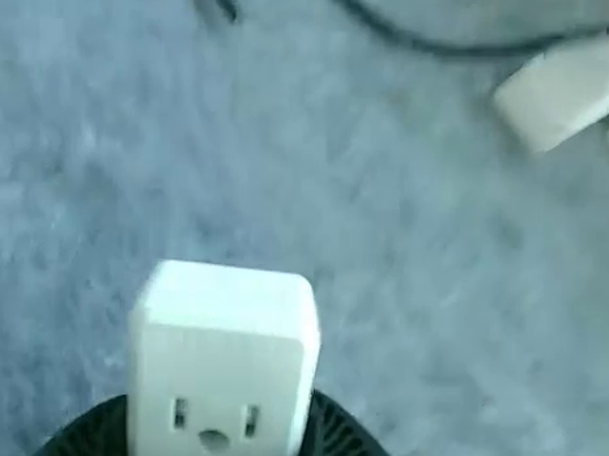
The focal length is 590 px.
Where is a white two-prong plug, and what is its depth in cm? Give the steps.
Position in the image: (225, 339)
Endpoints: (129, 398), (306, 419)
Apparent size = sqrt((306 - 129)^2 + (419 - 398)^2) = 178 px
Actual size: about 3.2 cm
Distance from the camera = focal length * actual size / apparent size = 590 * 3.2 / 178 = 10.6 cm
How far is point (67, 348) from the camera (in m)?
0.149
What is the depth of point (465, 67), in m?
0.226
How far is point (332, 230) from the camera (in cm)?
18.4
